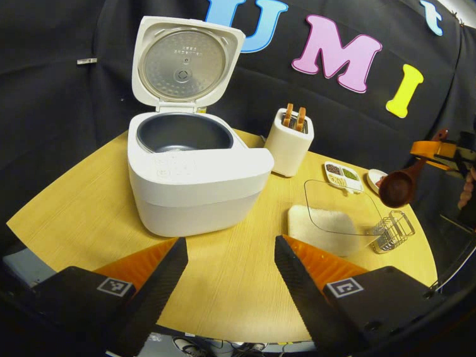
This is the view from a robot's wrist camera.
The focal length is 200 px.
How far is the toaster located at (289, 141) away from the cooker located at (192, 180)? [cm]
36.5 cm
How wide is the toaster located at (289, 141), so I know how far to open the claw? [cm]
12.4 cm
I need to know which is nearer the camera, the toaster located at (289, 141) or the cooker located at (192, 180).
the cooker
